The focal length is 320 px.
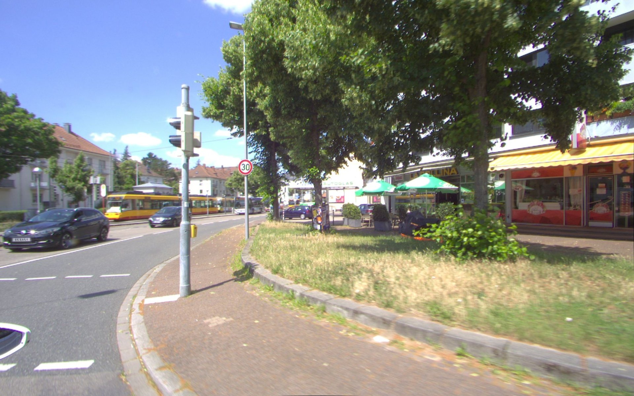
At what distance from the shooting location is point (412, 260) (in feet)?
20.4

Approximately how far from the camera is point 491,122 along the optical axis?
726cm

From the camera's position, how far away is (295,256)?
6806mm

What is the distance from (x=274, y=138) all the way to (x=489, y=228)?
44.5 ft

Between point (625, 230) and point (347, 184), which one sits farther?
point (347, 184)

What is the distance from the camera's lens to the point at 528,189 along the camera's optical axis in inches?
666

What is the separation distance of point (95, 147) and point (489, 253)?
65.2 meters

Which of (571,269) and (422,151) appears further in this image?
(422,151)

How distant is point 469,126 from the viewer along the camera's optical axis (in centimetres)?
660

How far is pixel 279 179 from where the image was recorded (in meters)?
21.8

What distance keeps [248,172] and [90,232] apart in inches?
281

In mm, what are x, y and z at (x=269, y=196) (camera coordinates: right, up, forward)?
(-3084, 462, 20890)

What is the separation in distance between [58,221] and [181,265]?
7.51 m

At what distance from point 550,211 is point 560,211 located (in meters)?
0.36

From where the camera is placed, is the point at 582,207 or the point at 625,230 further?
the point at 582,207

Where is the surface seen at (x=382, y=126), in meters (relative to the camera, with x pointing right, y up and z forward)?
(1.36, 1.55, 6.72)

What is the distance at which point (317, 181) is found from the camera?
12.4 metres

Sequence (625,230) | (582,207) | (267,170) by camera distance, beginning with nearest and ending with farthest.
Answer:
(625,230), (582,207), (267,170)

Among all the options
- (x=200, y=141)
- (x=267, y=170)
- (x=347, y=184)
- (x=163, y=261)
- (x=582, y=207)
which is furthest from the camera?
(x=347, y=184)

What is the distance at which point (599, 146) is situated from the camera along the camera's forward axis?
12476mm

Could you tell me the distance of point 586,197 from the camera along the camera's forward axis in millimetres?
13745

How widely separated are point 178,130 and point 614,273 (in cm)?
758

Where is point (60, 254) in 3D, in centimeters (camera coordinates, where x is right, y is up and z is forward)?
(-816, -153, 1031)
